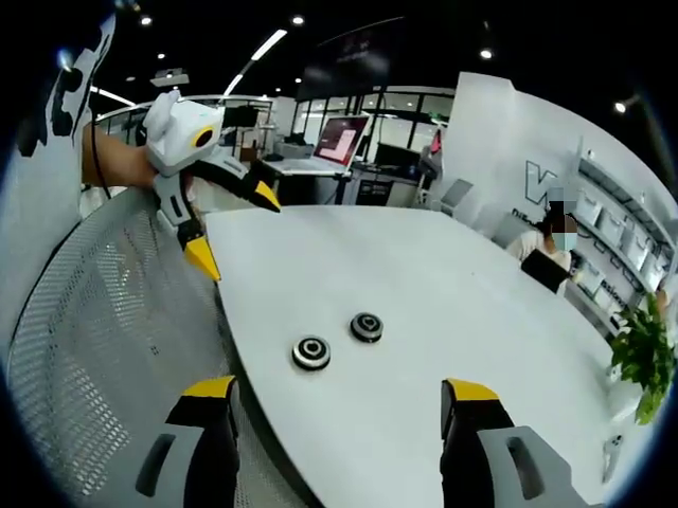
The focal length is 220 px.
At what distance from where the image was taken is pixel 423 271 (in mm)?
449

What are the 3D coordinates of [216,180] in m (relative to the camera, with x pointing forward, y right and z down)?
(0.231, -0.153, -0.113)

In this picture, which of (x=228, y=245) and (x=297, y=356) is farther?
(x=228, y=245)

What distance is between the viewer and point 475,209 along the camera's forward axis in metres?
1.584

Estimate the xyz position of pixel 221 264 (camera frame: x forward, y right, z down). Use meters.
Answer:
(0.340, -0.199, -0.013)

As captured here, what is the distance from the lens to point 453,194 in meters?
1.633

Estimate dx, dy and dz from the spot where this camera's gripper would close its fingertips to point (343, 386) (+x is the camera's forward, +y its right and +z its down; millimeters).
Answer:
(91, -1, 59)

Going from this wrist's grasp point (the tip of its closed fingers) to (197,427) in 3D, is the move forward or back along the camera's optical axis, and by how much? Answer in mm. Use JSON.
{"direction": "back", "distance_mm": 66}

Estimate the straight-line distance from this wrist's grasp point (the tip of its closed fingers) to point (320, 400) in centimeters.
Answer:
10.1

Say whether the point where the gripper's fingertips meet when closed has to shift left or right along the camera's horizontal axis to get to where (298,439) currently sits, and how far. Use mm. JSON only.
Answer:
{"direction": "left", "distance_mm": 43}

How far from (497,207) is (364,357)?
1.815m

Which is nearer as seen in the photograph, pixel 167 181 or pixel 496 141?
pixel 167 181

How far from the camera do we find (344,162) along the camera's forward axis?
2.197ft

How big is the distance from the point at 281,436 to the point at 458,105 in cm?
245.5

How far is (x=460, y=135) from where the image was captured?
60.58 inches

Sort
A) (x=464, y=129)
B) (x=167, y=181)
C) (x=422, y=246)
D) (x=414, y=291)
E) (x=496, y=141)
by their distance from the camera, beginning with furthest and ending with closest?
(x=464, y=129)
(x=496, y=141)
(x=422, y=246)
(x=414, y=291)
(x=167, y=181)

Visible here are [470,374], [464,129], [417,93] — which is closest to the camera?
[470,374]

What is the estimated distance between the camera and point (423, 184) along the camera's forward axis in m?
1.832

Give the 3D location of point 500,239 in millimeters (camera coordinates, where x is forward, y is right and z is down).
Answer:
(1344, 1171, -238)

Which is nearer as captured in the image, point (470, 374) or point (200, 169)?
point (200, 169)

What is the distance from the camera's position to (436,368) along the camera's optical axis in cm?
25.0

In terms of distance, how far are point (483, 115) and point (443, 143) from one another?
503 mm

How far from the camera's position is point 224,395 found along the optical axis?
87 millimetres

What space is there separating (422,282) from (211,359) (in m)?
0.371

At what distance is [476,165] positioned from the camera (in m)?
1.498

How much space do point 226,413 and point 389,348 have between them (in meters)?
0.226

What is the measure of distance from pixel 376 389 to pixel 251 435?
13.8cm
